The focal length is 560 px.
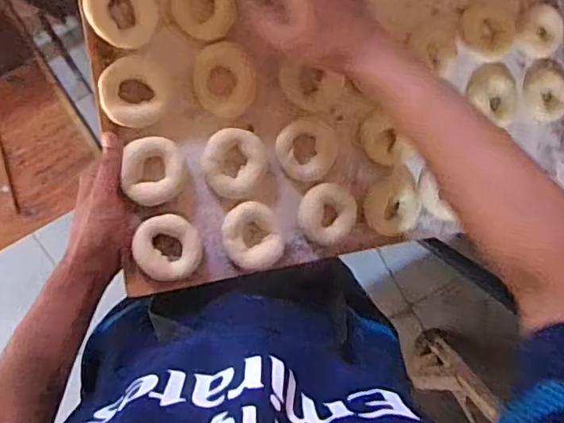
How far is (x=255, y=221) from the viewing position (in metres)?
0.607

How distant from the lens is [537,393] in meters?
0.381

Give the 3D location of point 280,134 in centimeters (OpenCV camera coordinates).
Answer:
(-0.2, -8.4, 61.3)

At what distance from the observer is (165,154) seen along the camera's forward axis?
0.566 metres

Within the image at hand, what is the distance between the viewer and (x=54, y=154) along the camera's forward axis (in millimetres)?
900

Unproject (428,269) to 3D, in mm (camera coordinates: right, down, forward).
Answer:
(428, 170, 1684)

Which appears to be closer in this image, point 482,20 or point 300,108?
point 300,108

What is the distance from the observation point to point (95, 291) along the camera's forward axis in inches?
22.16

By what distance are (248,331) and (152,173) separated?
0.606 feet

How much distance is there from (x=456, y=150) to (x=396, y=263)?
1.253 m

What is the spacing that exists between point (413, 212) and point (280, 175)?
0.173 meters

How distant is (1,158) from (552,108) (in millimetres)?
818

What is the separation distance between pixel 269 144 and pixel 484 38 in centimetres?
30.8

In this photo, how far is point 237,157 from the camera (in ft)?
1.962

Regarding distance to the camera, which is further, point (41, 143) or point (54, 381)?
point (41, 143)

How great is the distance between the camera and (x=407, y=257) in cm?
170.3

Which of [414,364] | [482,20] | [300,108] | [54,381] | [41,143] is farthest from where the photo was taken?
[414,364]

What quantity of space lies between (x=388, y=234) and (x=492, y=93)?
0.215m

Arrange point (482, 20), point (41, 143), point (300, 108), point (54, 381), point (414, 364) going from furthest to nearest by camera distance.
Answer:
point (414, 364), point (41, 143), point (482, 20), point (300, 108), point (54, 381)

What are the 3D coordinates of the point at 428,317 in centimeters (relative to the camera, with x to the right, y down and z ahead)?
(43.4, 31.4, 171.3)

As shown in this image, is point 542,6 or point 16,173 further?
point 16,173

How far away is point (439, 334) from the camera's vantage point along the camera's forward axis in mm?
1681

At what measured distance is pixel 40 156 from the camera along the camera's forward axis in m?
0.899
